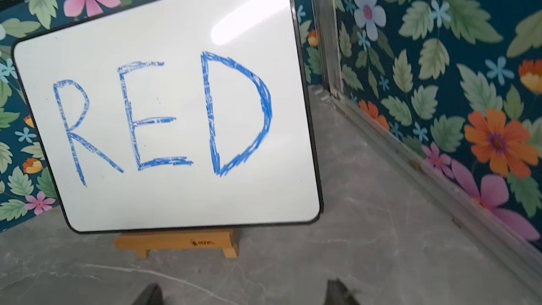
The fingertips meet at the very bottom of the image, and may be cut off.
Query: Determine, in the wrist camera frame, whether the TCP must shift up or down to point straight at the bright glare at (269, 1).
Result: Up
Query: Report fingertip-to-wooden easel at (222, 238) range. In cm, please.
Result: Roughly 31.4 centimetres
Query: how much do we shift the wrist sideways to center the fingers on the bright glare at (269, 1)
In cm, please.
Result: Right: 3.7 centimetres
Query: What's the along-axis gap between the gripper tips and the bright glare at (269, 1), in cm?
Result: Roughly 29.1 centimetres
